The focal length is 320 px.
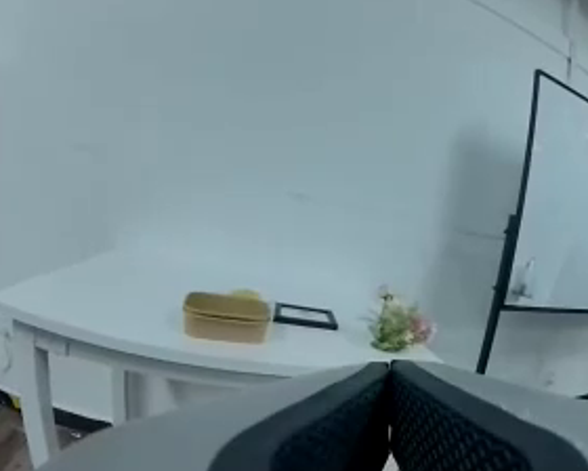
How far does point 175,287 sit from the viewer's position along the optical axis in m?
0.878

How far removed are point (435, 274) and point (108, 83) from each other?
1.454m

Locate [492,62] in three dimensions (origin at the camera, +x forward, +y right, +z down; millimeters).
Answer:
(1136, 883, -816)

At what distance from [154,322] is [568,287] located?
1.376m

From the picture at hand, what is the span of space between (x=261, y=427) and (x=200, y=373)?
0.552m

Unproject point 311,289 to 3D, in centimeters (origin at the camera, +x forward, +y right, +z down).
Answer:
(115.7, 6.1, 19.4)

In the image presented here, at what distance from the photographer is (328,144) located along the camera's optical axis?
1131 mm

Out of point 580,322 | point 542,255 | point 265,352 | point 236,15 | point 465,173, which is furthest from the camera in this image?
point 580,322

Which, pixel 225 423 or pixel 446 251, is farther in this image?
pixel 446 251

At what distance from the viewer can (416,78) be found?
1.124m

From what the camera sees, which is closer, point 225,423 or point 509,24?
point 225,423

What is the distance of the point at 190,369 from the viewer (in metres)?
0.560

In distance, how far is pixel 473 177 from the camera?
118.4cm

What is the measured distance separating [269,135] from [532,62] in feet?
4.490

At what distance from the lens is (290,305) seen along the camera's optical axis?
0.877 m

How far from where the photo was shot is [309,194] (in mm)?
1145

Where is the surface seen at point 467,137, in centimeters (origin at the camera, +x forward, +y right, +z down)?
(116.4, 72.4, -41.9)

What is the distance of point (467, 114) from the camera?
1153mm

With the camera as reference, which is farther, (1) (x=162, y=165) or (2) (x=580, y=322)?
(2) (x=580, y=322)

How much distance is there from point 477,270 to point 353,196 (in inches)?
25.89

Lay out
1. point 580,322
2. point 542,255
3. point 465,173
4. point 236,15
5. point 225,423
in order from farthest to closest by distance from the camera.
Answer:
point 580,322 > point 465,173 > point 236,15 > point 542,255 > point 225,423

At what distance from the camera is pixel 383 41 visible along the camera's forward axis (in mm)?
1100

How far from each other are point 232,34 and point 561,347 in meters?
2.234
